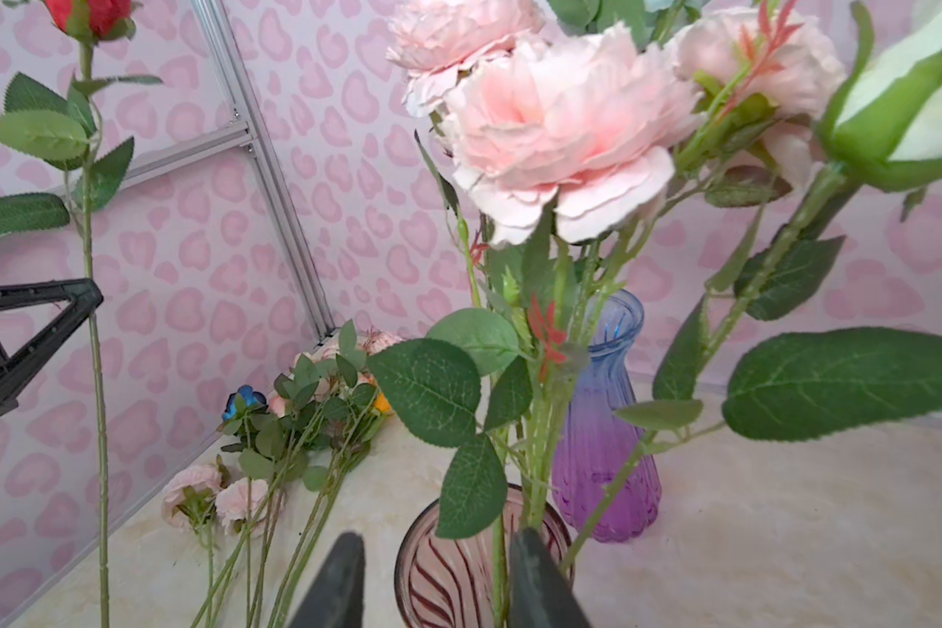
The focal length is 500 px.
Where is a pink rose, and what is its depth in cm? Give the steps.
Pixel: (568, 118)
Opposite edges: (518, 44), (625, 216)
Size in pixels = √((625 - 518)² + (216 - 44)²) = 203 px
Physical size ≈ 5.5 cm
Distance from the camera = focal length × physical size / size in pixels = 500 × 5.5 / 203 = 13.5 cm
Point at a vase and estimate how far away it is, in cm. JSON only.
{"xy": [445, 569], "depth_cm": 28.8}
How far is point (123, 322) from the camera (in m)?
0.746
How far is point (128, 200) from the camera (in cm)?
74.4
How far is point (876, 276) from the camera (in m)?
0.504
